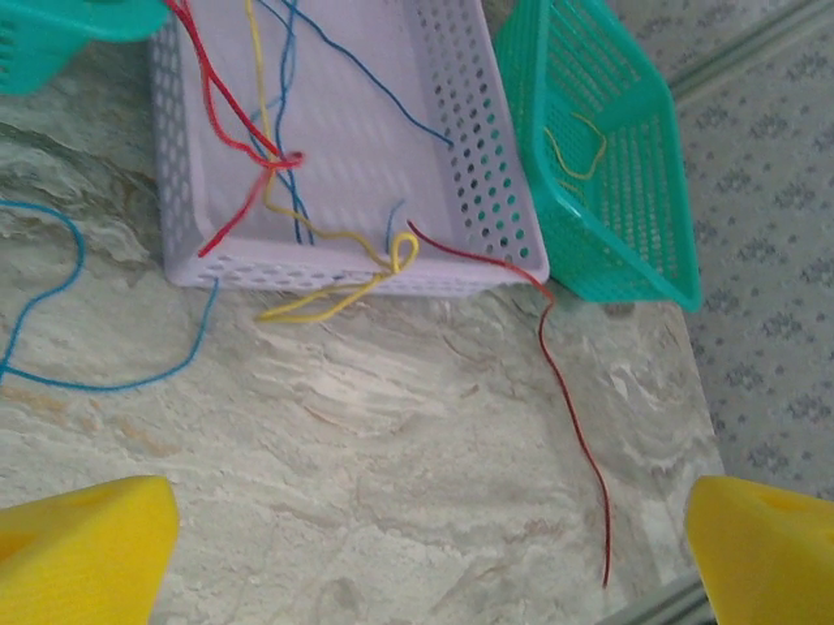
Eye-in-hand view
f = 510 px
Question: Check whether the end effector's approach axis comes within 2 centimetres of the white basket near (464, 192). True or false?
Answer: false

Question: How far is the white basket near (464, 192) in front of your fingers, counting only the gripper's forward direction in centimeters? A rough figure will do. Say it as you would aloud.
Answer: thirty-six centimetres

